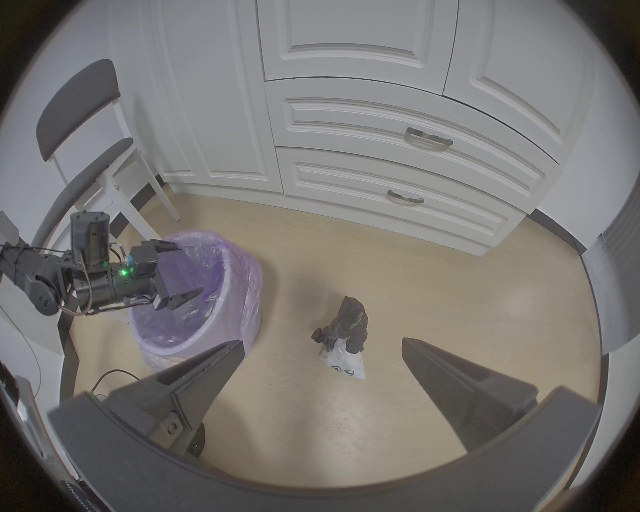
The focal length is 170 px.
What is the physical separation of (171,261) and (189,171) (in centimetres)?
61.1

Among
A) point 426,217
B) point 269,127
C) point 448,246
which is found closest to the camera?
point 269,127

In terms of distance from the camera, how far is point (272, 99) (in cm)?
32.8

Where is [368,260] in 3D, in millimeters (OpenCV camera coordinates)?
(153, 12, 537)

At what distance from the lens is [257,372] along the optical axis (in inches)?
14.24

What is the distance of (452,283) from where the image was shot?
48.2 cm

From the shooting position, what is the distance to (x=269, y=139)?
0.431m

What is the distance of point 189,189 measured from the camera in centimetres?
74.6

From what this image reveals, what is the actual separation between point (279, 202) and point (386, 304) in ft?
1.750

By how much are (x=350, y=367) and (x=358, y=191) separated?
0.471 m

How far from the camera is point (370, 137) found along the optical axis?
0.353 m

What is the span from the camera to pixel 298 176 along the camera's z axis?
1.714 feet

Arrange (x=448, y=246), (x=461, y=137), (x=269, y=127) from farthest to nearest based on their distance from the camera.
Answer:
(x=448, y=246)
(x=269, y=127)
(x=461, y=137)

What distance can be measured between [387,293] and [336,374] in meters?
0.259

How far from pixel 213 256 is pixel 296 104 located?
1.289 ft

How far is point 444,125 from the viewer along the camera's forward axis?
266mm

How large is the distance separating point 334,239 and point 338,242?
0.062ft

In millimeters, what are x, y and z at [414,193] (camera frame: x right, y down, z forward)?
(269, -178, 436)

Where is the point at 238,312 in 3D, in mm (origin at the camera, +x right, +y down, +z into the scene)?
(-138, 95, 269)

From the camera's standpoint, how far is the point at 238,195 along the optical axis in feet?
2.268

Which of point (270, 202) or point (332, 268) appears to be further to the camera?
point (270, 202)

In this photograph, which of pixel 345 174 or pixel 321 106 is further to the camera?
pixel 345 174

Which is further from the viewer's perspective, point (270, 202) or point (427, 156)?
point (270, 202)
